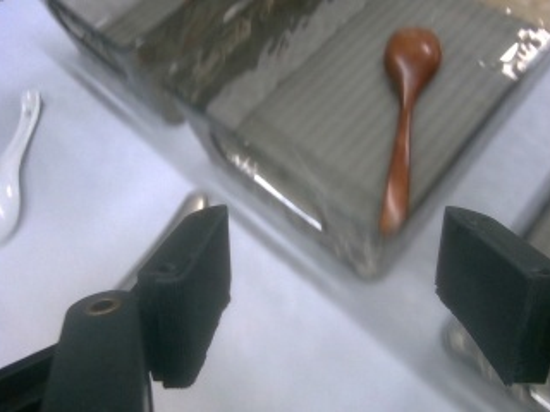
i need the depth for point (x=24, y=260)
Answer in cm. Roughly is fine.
27 cm
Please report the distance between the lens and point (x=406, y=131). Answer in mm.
247 mm
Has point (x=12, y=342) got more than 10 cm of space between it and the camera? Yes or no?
yes
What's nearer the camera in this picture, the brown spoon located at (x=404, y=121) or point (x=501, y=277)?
point (x=501, y=277)
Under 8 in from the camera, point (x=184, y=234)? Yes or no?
yes
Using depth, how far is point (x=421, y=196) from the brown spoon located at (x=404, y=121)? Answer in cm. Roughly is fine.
6 cm
